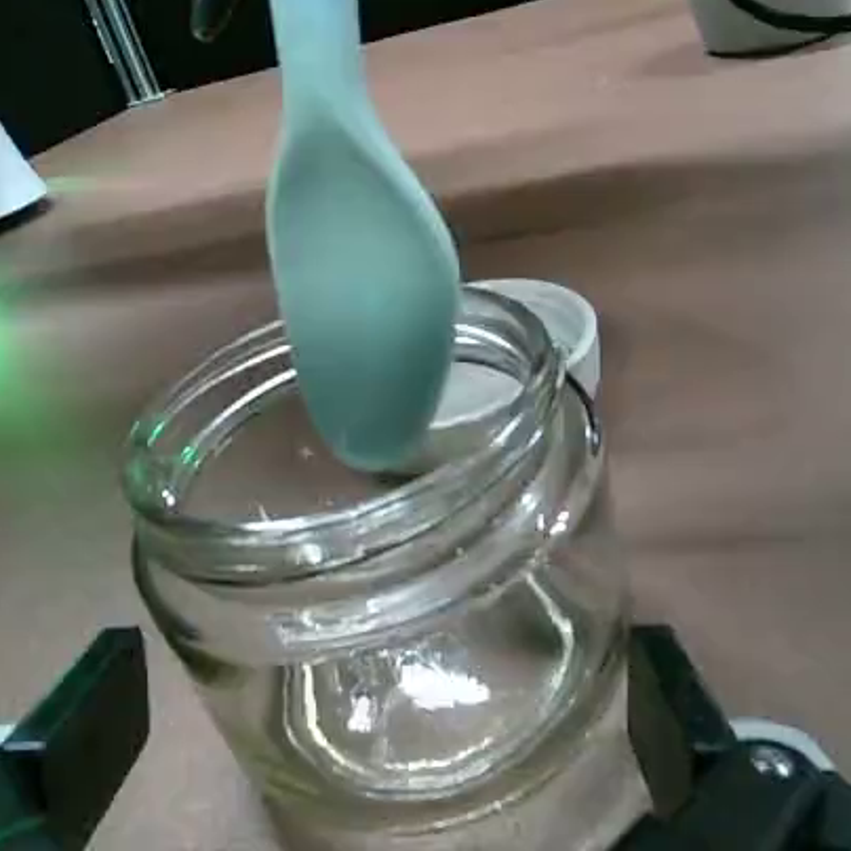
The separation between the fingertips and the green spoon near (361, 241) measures 2.9 in.
